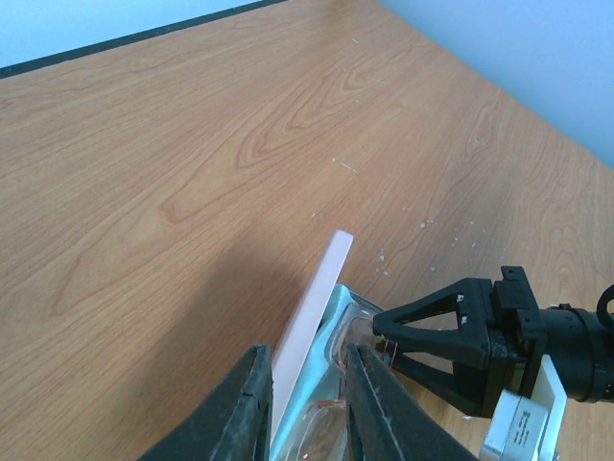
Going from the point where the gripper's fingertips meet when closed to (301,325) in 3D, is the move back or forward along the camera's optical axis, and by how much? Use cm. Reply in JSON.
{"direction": "forward", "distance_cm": 11.3}

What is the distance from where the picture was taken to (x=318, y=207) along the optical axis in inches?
14.83

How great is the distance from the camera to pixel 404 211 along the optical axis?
0.419m

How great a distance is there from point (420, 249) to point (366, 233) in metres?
0.063

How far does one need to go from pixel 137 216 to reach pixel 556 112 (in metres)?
0.808

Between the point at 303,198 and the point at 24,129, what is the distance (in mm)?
246

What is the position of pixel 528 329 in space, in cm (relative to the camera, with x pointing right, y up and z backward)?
(12.6, -5.5, -20.9)

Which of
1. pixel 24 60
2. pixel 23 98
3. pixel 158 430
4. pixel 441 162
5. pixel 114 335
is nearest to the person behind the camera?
pixel 158 430

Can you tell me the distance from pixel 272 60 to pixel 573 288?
1.556 ft

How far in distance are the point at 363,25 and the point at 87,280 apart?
0.626 meters

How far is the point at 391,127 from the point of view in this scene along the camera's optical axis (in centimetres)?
50.9

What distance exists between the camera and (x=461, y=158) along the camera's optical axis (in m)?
0.528

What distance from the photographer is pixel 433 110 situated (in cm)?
57.9

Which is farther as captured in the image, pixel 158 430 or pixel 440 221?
pixel 440 221

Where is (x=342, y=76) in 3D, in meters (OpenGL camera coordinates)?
(0.056, 0.224, -0.540)

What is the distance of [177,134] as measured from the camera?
1.193ft

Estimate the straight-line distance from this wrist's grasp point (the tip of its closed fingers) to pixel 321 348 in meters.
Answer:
0.179

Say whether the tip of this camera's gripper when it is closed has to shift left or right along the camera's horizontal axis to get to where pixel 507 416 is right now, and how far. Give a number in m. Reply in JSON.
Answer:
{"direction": "right", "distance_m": 0.109}

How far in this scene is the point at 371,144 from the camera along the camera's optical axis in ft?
1.539

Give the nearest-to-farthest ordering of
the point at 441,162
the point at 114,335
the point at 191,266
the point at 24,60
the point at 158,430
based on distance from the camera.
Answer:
the point at 158,430, the point at 114,335, the point at 191,266, the point at 24,60, the point at 441,162

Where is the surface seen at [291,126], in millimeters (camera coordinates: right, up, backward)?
(-15, 121, -433)

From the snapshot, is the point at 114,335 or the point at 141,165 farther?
the point at 141,165

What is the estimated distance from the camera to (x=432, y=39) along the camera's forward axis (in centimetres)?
74.6

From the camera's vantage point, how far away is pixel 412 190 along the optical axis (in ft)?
1.463

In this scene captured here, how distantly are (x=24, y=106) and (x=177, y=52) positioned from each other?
0.586 ft

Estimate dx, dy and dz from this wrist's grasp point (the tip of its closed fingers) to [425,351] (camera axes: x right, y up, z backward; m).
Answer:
(0.079, -0.044, -0.151)

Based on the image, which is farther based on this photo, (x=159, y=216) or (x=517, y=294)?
(x=159, y=216)
